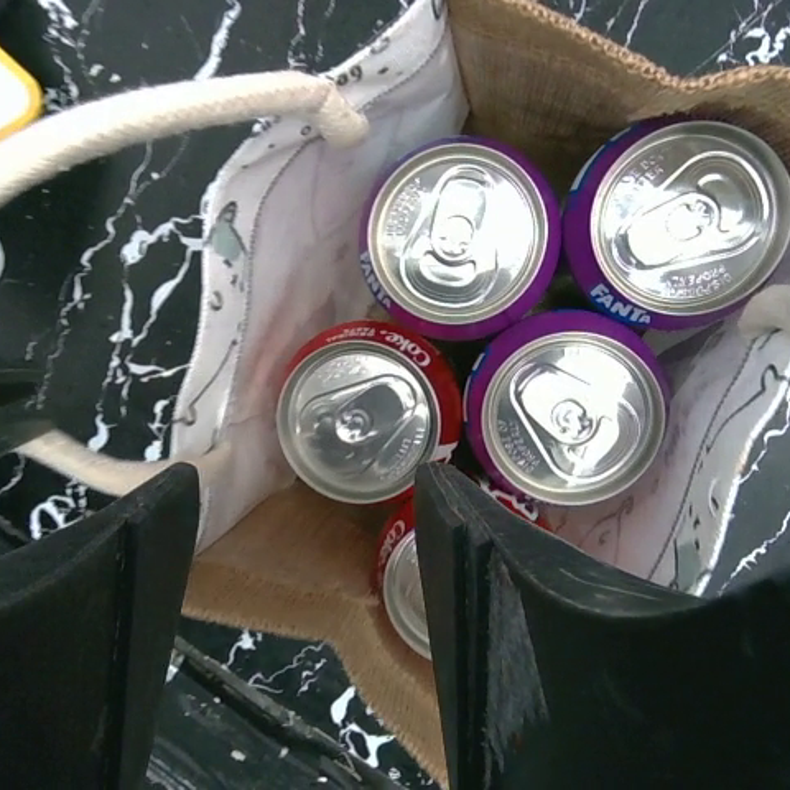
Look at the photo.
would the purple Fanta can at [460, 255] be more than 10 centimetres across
No
